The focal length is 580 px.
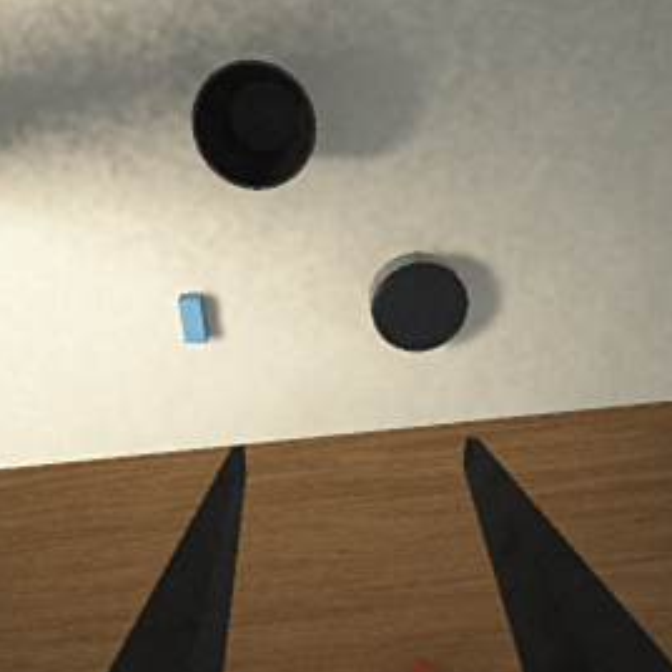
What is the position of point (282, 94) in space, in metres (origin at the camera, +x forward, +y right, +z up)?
(0.453, -0.039, 0.188)

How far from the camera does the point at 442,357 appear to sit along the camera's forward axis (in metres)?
0.563

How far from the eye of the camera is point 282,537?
152.9cm

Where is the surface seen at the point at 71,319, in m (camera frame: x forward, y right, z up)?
(0.535, -0.235, 0.015)

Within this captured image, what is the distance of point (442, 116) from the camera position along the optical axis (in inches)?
18.38

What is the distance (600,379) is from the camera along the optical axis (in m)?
0.579

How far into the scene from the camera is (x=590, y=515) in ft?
5.026

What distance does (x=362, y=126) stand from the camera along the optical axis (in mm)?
469

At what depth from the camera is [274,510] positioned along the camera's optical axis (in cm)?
148.8

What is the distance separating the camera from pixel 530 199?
49.8 cm
